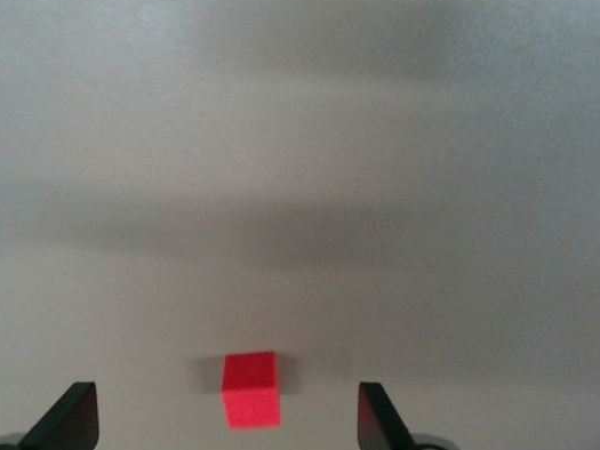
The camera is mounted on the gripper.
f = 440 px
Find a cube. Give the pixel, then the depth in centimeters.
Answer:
[250, 388], 27.1 centimeters
